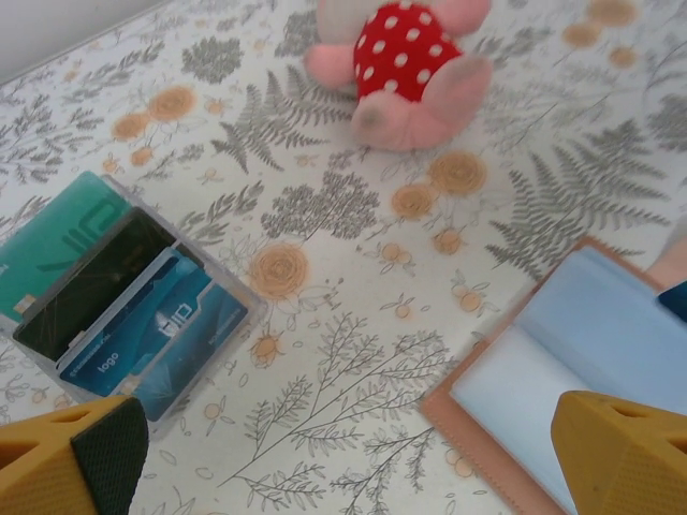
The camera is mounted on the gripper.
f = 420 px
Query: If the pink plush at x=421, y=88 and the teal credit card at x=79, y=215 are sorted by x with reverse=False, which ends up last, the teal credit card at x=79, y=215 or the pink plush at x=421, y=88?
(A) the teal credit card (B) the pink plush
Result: B
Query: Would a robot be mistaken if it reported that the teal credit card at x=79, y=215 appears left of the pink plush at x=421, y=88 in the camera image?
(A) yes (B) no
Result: B
